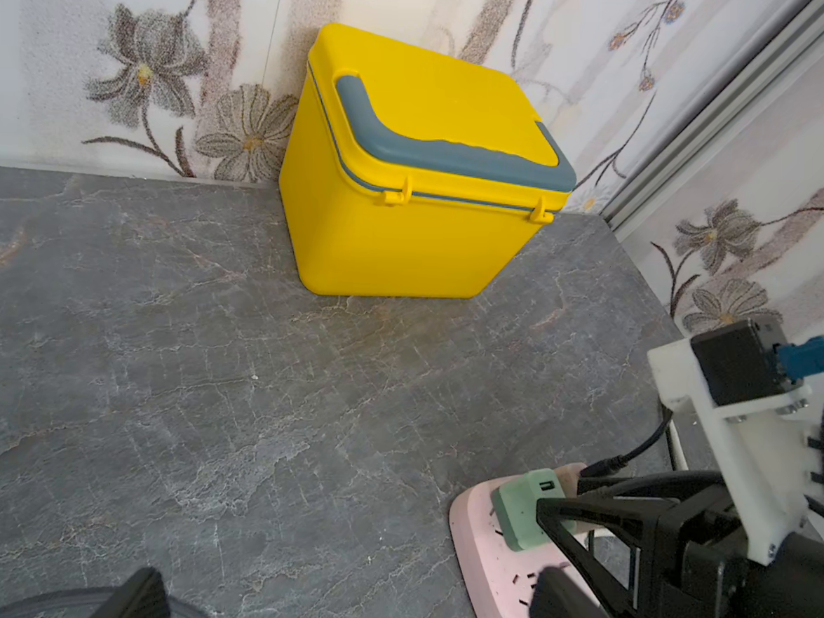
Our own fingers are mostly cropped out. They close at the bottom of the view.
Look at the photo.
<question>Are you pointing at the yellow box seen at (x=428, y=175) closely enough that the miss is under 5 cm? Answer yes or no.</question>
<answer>no</answer>
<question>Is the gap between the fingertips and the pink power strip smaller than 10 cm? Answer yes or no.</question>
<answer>no</answer>
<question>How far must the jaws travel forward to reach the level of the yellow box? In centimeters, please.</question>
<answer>Around 27.8 cm to go.</answer>
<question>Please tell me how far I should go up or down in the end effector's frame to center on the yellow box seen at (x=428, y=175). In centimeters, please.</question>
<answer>You'd move 2.7 cm up.</answer>
